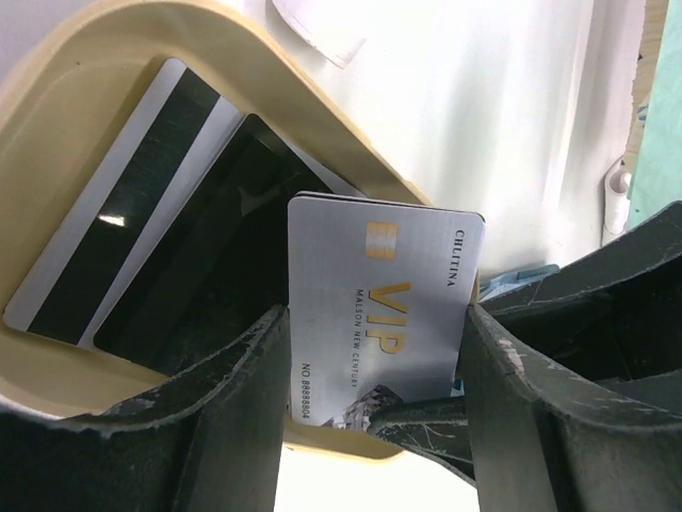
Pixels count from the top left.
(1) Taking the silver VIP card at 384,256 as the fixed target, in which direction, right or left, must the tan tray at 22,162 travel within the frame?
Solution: right
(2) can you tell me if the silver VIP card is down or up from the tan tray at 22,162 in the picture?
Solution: down
